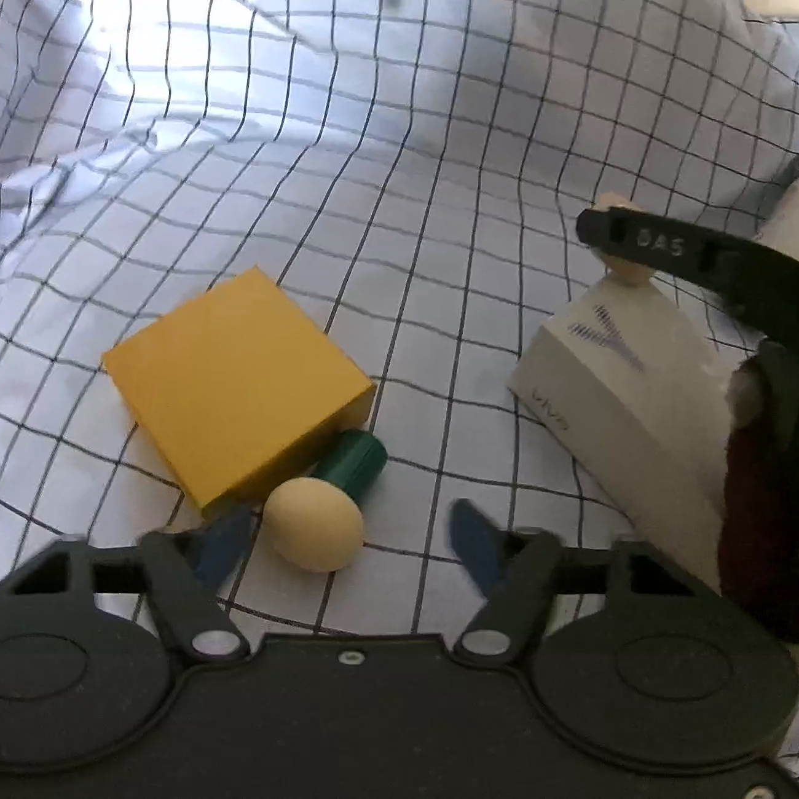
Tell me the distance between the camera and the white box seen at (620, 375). ~170 mm
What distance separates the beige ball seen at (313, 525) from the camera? ~153 mm
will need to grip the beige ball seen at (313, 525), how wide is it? ~37 mm
